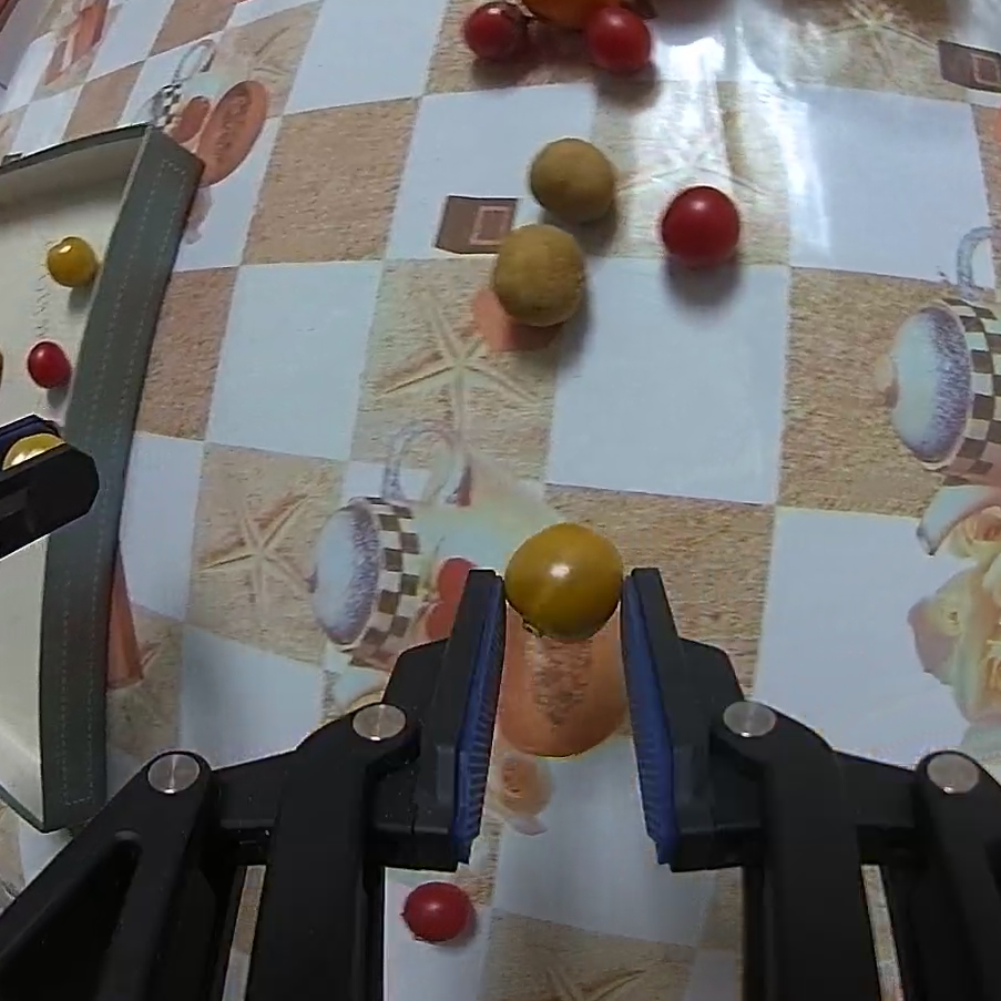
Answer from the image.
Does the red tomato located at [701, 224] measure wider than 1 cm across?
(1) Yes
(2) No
1
